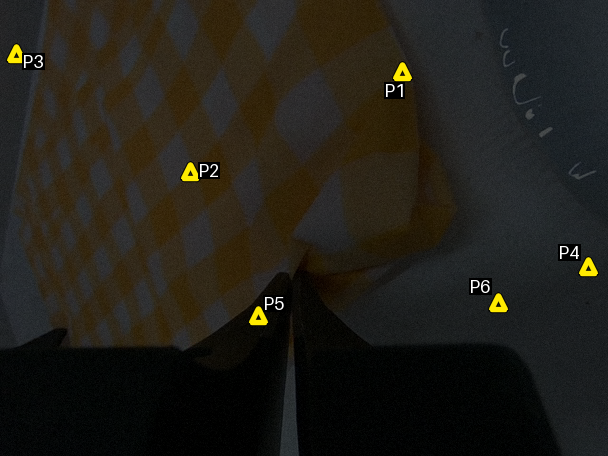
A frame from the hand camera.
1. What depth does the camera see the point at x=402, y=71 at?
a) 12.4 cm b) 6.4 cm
a)
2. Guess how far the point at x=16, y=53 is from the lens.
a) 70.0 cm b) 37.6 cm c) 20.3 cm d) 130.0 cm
b)
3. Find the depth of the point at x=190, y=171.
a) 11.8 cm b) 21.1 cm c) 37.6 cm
b)
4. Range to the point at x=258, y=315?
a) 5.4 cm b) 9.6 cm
b)
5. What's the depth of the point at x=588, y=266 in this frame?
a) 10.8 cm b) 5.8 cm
a)
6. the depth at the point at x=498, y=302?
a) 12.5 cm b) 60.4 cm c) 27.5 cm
a)
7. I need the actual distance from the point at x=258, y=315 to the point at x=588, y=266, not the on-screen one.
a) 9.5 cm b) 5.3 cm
a)
